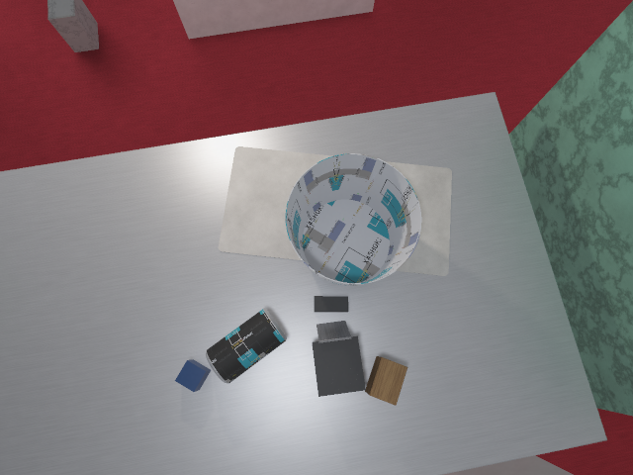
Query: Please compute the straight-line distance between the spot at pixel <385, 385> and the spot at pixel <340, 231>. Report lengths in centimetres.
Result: 27.8 cm
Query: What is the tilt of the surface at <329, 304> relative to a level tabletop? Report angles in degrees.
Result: 0°
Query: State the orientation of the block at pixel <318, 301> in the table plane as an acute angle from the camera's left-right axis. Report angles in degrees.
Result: 0°
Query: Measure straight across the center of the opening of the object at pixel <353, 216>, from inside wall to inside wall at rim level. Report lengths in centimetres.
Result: 20.0 cm
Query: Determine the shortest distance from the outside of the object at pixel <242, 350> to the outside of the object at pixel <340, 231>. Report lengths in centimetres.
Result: 9.8 cm
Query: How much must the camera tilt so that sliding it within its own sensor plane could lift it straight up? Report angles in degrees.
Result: 76°
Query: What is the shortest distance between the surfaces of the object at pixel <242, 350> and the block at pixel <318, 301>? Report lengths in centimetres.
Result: 6.2 cm
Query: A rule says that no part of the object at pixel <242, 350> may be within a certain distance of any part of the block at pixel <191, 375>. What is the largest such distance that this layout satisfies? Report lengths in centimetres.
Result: 1.6 cm
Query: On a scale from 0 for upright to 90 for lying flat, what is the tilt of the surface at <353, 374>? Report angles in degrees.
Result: 90°
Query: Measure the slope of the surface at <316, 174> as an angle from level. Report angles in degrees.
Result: 84°
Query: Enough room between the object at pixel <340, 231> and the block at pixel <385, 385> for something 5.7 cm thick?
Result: Yes
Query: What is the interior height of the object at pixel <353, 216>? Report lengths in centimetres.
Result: 15.3 cm
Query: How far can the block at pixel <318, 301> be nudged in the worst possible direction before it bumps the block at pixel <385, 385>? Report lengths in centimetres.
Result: 8.9 cm
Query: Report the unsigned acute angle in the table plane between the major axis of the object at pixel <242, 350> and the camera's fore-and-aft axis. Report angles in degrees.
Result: 52°
